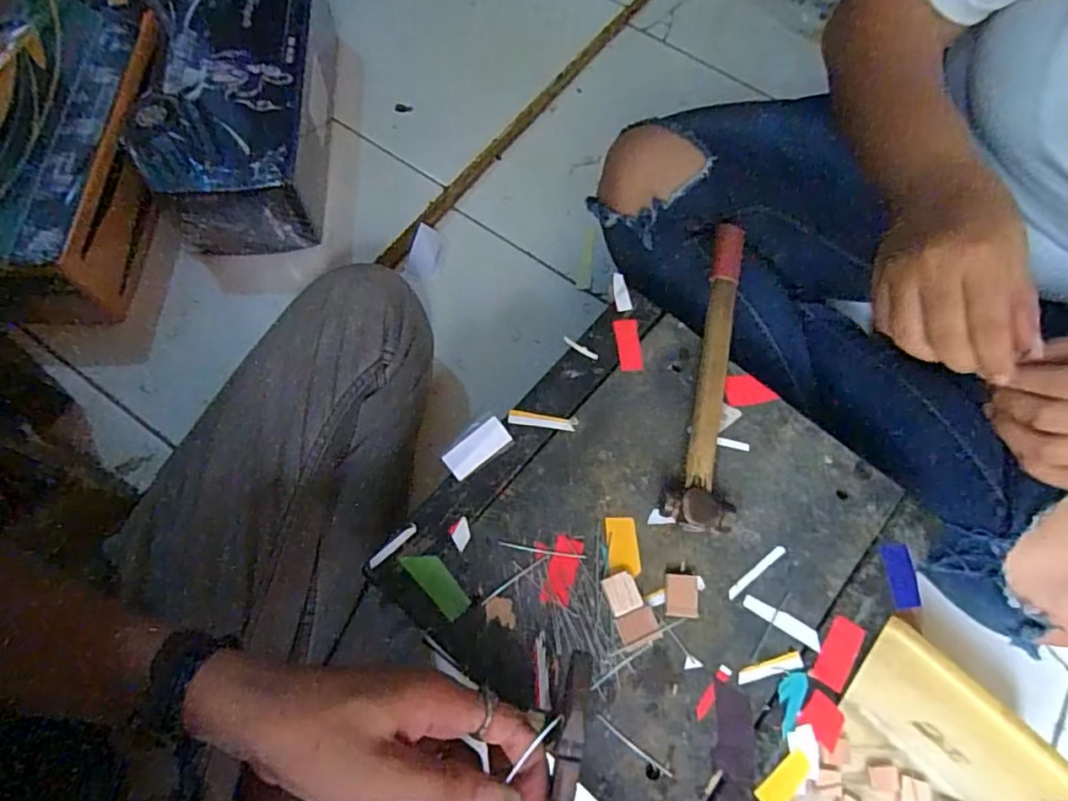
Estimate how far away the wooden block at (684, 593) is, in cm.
37.7
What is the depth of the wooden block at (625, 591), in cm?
37.6
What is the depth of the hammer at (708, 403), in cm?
43.3
